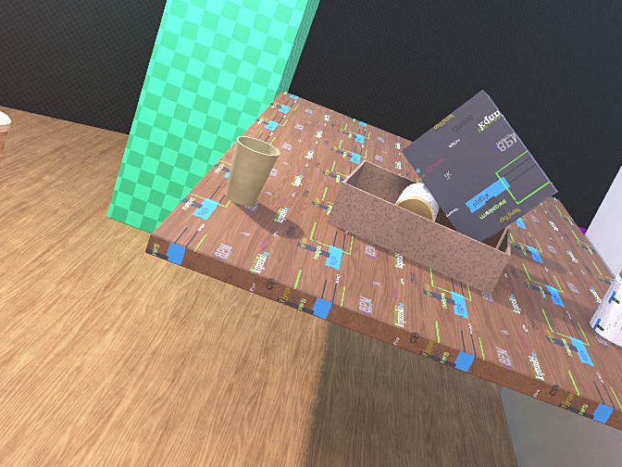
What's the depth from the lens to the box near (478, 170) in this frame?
1.24m from the camera.
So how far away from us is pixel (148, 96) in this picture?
Pixel (148, 96) sits about 2.35m away.
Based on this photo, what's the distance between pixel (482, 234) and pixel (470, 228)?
I'd say 0.02m.
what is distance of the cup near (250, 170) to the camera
It's roughly 1.15m from the lens.
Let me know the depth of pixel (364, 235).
Close to 1.24m.
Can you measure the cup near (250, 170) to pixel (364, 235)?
Close to 0.23m.
